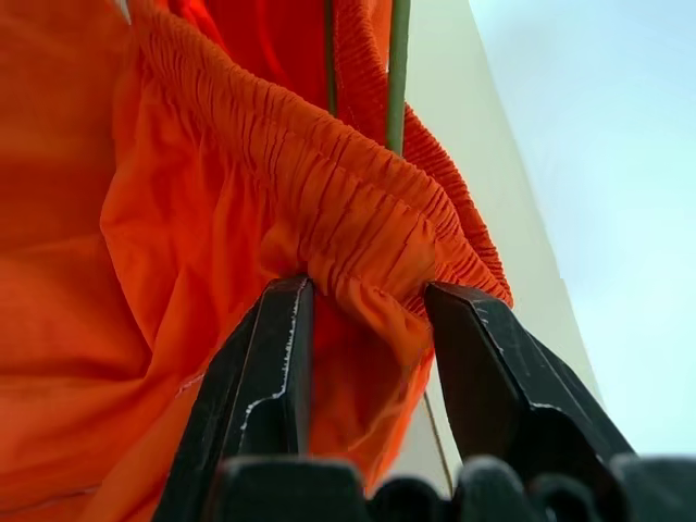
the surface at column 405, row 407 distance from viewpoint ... 9.7 cm.
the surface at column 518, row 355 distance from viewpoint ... 6.7 cm.
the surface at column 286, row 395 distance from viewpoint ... 6.1 cm.
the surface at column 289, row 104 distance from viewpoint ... 9.1 cm.
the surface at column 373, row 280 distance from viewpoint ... 8.9 cm.
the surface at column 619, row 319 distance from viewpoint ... 59.3 cm.
